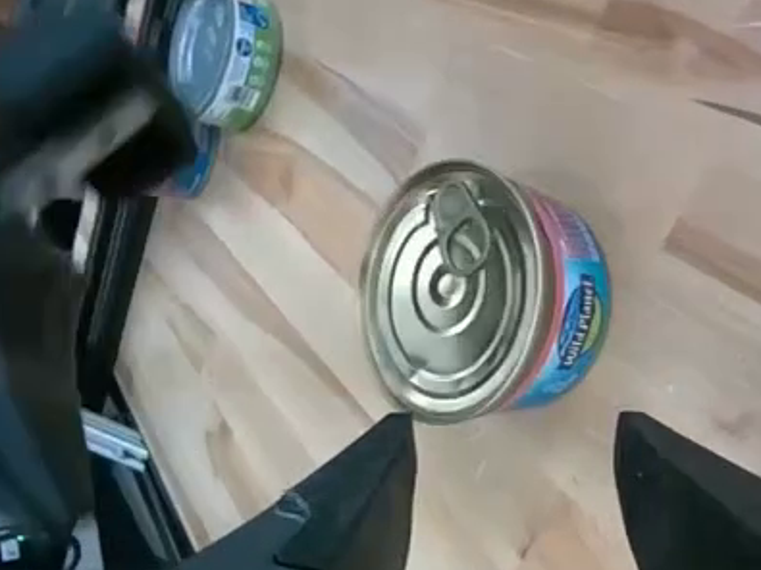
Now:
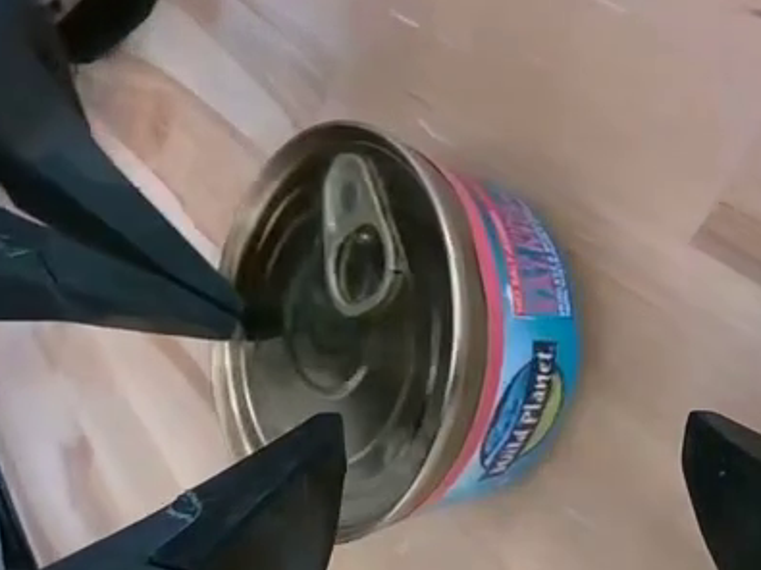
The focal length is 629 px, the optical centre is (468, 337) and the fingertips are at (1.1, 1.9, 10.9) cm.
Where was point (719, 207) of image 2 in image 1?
[678, 222]
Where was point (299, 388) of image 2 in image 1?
[422, 330]
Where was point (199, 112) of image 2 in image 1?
[318, 168]
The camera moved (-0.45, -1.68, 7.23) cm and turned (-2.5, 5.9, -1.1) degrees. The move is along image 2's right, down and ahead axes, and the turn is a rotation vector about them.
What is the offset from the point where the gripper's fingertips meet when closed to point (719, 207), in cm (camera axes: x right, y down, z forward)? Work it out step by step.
Match in image 1: (678, 222)
Lens distortion: small
With the camera's turn undone = (678, 222) rotated by (2.5, -5.9, 1.1) degrees = (612, 200)
Shift in x = 612 - 719 = -107 px
Pixels from centre = 612 - 468 = 144 px
Depth = (focal length * move right - pixels from centre * move ahead) / shift = (629 * (-0.45) - 144 * 7.23) / (-107) = (-283.05 - 1041.12) / (-107) = -1324.17 / (-107) = 12.4 cm
Right of the camera = (x - centre x) * depth / focal length = (719 - 468) * 12.4 / 629 = 4.9 cm
Down from the camera = (y - centre y) * depth / focal length = (207 - 337) * 12.4 / 629 = -2.6 cm
Offset = (right, down, depth) - fingertips = (4.9, -2.6, 12.4) - (1.1, 1.9, 10.9) = (3.8, -4.5, 1.5) cm
Would the fingertips close on that exact spot? no
